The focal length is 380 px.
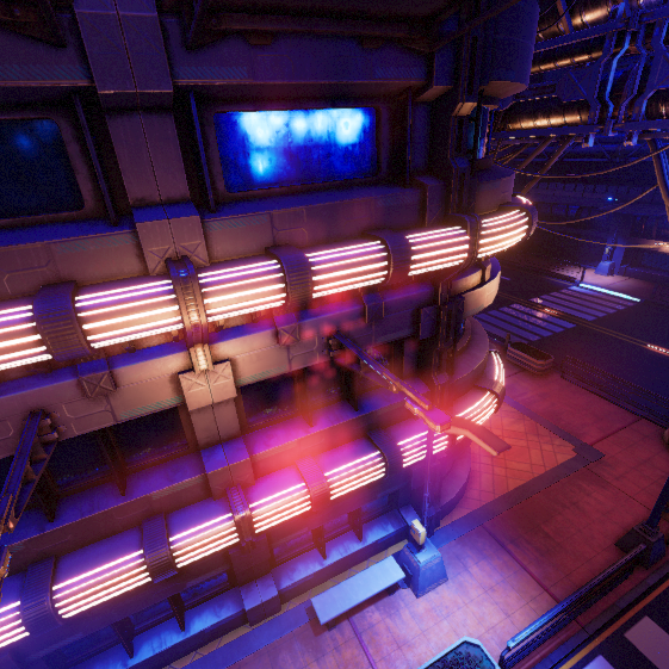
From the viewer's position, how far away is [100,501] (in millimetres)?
6800

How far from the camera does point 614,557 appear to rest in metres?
10.9

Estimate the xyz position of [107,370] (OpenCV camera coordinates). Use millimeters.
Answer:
(-3485, 557, 5751)

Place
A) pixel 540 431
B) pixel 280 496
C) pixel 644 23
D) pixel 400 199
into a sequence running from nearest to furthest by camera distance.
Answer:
pixel 400 199 → pixel 280 496 → pixel 644 23 → pixel 540 431

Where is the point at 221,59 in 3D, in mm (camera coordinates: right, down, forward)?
(-1501, -3623, 5095)

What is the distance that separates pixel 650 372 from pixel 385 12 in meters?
21.5

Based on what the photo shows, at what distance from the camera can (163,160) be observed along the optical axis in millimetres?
5549

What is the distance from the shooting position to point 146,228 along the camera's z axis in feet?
17.3

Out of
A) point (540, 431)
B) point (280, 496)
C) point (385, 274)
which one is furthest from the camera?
point (540, 431)

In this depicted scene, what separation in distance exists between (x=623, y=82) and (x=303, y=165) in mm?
9183

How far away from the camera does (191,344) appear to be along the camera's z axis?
5833 millimetres

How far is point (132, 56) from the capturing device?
4568 millimetres

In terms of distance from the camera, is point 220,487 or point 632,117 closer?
point 220,487

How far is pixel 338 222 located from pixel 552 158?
9.77 metres

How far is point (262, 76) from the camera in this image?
5.39 meters

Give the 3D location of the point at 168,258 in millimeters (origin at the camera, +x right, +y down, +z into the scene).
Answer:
(-2412, -1100, 5507)

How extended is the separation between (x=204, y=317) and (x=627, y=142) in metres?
11.2

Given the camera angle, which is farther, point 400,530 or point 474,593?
point 400,530

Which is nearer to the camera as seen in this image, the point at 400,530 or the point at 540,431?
the point at 400,530

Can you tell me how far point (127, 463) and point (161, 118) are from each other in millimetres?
6105

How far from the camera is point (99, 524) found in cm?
673

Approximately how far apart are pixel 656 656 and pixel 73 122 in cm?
1561

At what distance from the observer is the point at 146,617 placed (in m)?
8.99
